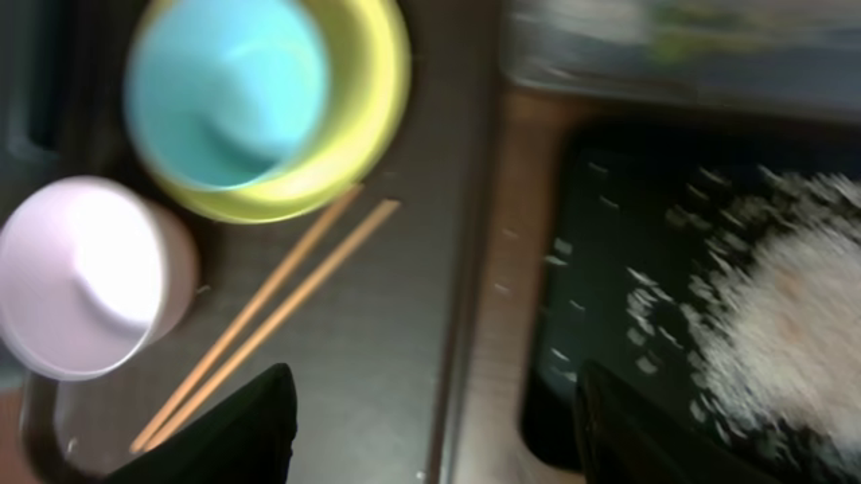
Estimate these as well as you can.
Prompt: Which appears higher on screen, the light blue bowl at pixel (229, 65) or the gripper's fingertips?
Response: The light blue bowl at pixel (229, 65).

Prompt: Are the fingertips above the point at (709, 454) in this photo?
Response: Yes.

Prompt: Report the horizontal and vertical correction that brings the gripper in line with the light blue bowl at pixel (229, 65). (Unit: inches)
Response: 5 inches left and 2 inches up.

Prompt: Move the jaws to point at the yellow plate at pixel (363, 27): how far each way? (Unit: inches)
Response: 2 inches left and 3 inches up.

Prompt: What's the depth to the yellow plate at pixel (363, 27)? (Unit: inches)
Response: 11 inches.

